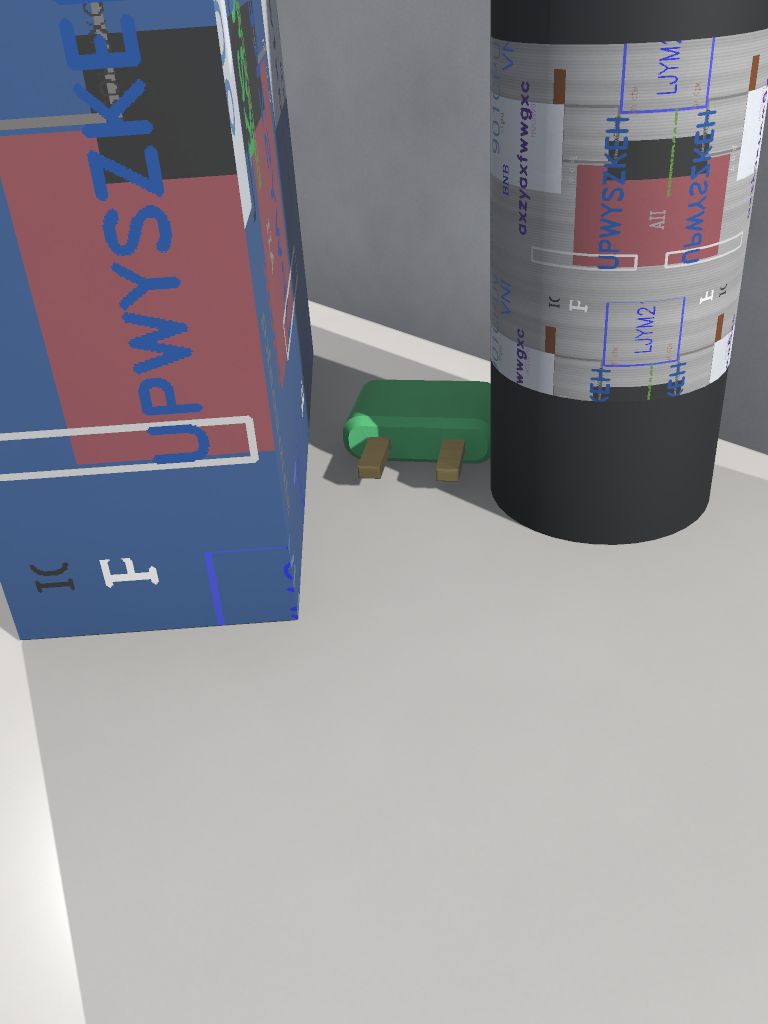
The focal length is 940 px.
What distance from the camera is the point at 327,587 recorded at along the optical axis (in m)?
0.23

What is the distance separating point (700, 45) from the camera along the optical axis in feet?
0.59

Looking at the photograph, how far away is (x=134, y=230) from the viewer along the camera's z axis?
0.17 m

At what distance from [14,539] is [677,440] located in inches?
6.08

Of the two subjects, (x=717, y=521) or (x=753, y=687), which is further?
(x=717, y=521)

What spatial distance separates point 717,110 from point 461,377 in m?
0.15

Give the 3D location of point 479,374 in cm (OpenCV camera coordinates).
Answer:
(3.4, -4.9, 33.3)

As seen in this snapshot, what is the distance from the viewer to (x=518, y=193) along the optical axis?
0.677ft

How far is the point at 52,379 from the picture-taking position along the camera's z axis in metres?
0.18

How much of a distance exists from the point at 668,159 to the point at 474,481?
0.11 meters

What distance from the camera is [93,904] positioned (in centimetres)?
15.8

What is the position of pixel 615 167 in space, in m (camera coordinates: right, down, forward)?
(0.047, -0.070, 0.191)

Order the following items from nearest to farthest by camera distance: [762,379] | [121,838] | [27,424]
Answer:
[121,838] → [27,424] → [762,379]

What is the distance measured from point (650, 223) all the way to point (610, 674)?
0.10 m

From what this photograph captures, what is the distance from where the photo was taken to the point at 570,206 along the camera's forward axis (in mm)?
198

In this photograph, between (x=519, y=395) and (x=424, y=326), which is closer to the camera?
(x=519, y=395)

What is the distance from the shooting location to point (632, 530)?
9.31 inches
